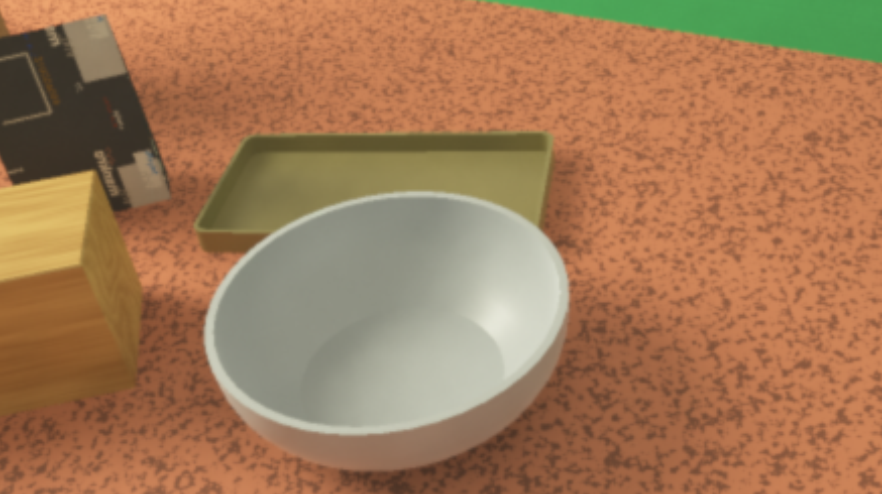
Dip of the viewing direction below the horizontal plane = 37°
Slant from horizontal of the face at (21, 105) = 90°
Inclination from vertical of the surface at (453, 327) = 90°
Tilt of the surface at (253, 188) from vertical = 90°
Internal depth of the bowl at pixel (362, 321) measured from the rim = 0.032 m
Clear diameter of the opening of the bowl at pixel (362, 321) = 0.099 m
